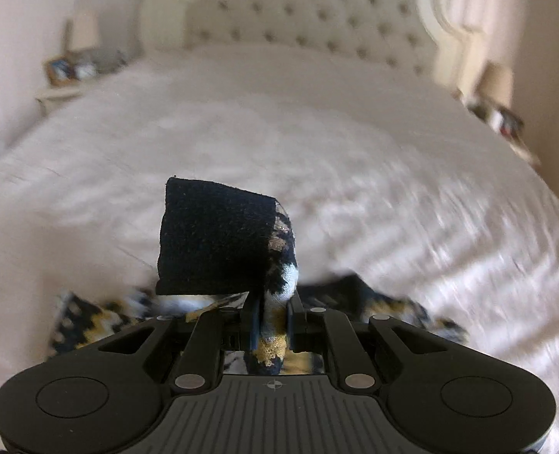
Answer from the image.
Q1. how much further back is pixel x=490, y=215 compared to pixel x=87, y=293
Reply in plain English.
A1. Pixel x=490, y=215 is 239 mm farther back.

Q2. Pixel x=358, y=9 is how far from the camera? Reply in plain English.
A2. It's roughly 1039 mm from the lens.

Q3. What's the depth of pixel x=424, y=278 in this frame? Reply in plain English.
A3. Its depth is about 355 mm.

Q4. Pixel x=255, y=84 is how far from the camera? Reply in plain English.
A4. I'd estimate 848 mm.

Q5. distance from camera to pixel x=285, y=1? Reply in plain English.
A5. Around 1037 mm.

